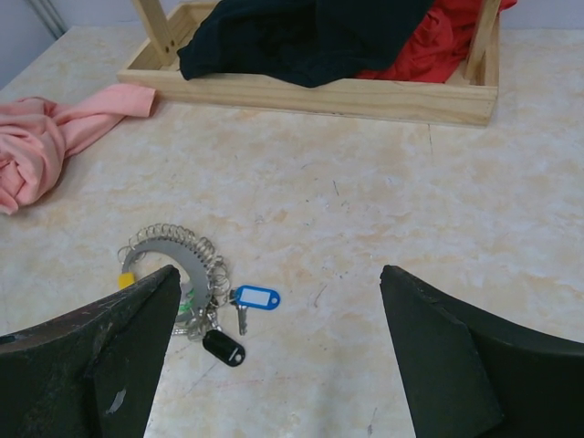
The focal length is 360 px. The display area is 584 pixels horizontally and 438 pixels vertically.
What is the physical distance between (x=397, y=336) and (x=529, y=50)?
59.3 centimetres

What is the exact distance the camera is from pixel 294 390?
32.0cm

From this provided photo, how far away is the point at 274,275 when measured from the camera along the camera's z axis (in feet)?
1.272

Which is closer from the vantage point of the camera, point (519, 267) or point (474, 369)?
point (474, 369)

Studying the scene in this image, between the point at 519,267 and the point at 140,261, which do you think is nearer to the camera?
the point at 519,267

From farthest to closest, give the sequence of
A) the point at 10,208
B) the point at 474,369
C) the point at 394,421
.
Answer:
the point at 10,208 → the point at 394,421 → the point at 474,369

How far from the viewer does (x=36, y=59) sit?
0.770m

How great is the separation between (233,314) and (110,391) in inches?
11.36

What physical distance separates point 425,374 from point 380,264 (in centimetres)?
27.7

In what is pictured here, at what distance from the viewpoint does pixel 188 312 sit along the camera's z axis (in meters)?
0.373

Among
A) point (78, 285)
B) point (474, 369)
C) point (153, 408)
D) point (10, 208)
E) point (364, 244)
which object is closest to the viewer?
point (474, 369)

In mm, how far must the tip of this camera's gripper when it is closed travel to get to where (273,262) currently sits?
250

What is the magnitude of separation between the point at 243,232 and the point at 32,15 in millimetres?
807

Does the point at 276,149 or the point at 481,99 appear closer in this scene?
the point at 481,99

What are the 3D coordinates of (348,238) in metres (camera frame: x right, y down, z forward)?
(0.063, 0.018, 0.399)

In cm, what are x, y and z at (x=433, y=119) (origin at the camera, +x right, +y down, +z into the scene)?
(18.7, -13.6, 46.9)

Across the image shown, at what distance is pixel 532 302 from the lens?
32.9cm

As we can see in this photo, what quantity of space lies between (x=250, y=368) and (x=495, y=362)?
298mm

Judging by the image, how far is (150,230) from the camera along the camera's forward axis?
1.479 feet

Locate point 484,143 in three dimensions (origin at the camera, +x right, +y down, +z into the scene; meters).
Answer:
(0.240, -0.098, 0.444)

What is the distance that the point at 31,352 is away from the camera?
0.061m

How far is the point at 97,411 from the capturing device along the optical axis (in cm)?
8.1

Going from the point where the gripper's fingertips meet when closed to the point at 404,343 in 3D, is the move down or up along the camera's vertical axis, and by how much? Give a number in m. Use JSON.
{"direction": "down", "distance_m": 0.021}

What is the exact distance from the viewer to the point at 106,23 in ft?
2.677

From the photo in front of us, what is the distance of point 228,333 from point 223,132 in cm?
30.3

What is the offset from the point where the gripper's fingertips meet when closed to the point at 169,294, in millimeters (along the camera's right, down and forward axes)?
(-42, 7, -16)

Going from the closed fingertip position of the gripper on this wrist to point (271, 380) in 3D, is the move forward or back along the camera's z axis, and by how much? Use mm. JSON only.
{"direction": "forward", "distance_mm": 179}
